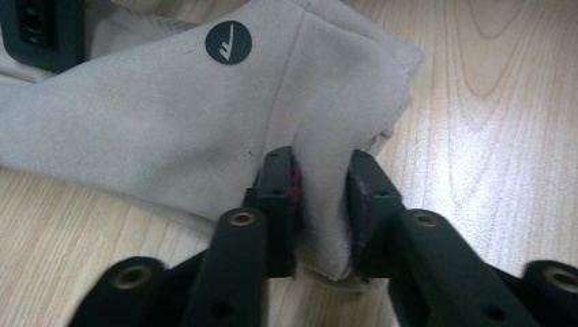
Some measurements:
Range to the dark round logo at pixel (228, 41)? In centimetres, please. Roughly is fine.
approx. 9 cm
